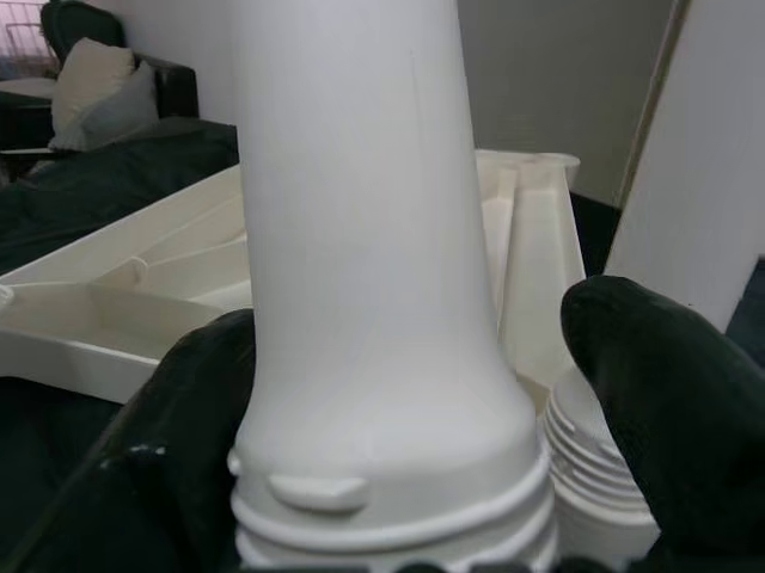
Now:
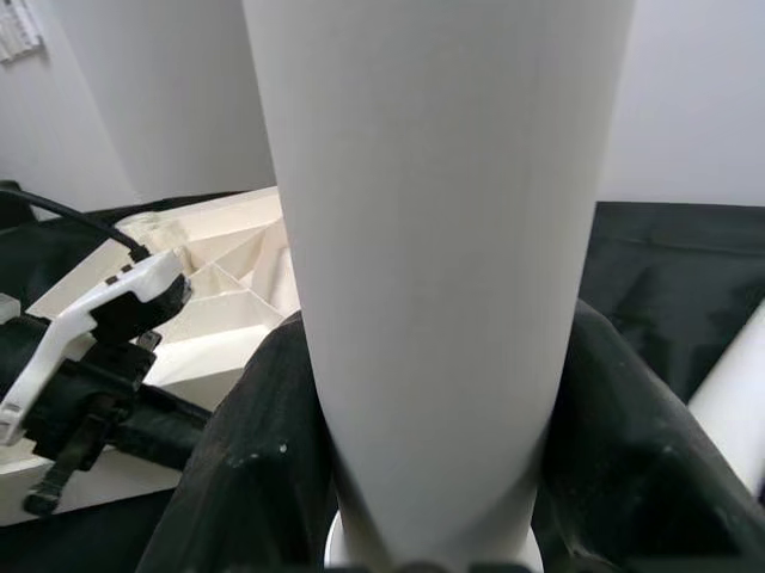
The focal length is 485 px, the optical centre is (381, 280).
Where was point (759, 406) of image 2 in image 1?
out of view
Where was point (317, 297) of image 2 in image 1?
moved
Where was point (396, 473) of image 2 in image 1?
out of view
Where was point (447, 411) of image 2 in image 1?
out of view
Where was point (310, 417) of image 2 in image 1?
on the gripper
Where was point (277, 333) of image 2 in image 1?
on the gripper
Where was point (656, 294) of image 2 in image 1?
out of view
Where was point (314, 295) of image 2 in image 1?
moved
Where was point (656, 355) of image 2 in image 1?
out of view
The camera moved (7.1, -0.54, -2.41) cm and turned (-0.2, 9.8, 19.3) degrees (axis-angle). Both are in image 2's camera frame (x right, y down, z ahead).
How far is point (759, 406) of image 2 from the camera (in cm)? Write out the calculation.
Match in image 1: out of view, so can't triangulate
Estimated depth ~ 24.9 cm
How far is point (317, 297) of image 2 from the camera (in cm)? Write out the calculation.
Match in image 1: it moved, so can't triangulate
Estimated depth ~ 5.7 cm
